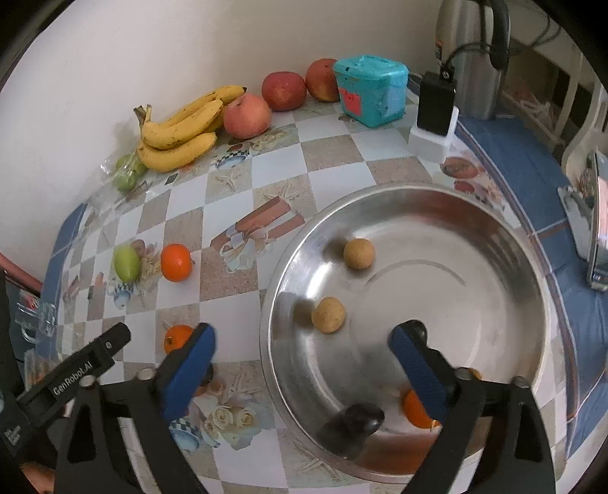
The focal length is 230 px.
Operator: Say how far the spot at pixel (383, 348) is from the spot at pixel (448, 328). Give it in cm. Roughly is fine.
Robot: 6
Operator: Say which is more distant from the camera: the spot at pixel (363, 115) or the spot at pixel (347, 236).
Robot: spot at pixel (363, 115)
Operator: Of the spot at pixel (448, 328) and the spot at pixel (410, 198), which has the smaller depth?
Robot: spot at pixel (448, 328)
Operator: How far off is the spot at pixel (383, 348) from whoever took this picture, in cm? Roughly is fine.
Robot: 16
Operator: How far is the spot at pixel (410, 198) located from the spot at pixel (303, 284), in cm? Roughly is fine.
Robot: 12
